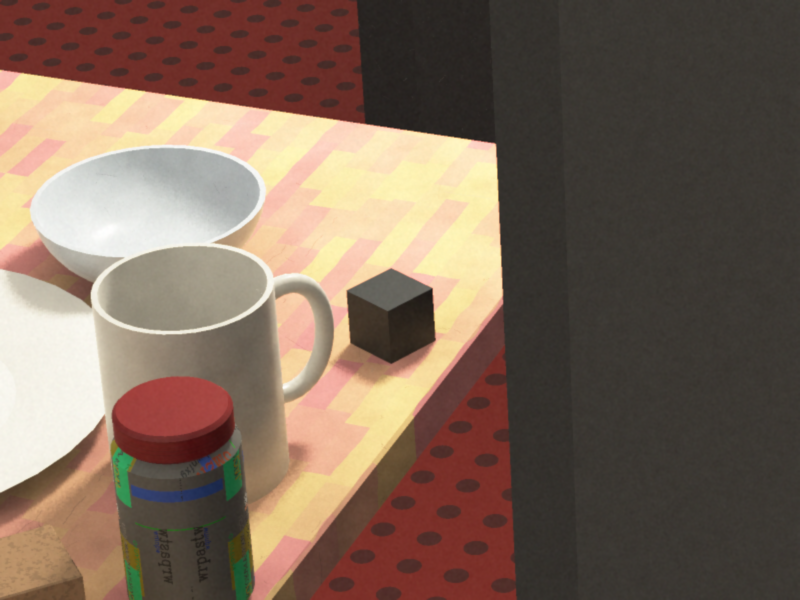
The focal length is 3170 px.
Say the depth of the mug at pixel (214, 351).
[A] 78 cm
[B] 151 cm

[B] 151 cm

Find the distance between the block at pixel (391, 315) and the camera.
[A] 238 cm
[B] 165 cm
[C] 114 cm
[D] 343 cm

[B] 165 cm

Compare the bowl at pixel (145, 204) with the jar at pixel (181, 492): which one is closer to the camera?
[A] the jar
[B] the bowl

[A] the jar

The point at (346, 471) — depth?
[A] 158 cm
[B] 102 cm

[A] 158 cm

How far does the camera sit from the point at (156, 493)?
[A] 1035 cm
[B] 276 cm
[C] 535 cm
[D] 143 cm

[D] 143 cm

Along the viewing direction, how far away is the point at (126, 273)?
[A] 378 cm
[B] 156 cm
[C] 243 cm
[D] 588 cm

[B] 156 cm

I'm trying to figure out if the point at (189, 555) or the point at (502, 175) is closer to the camera. Which?
[A] the point at (502, 175)
[B] the point at (189, 555)

[A] the point at (502, 175)

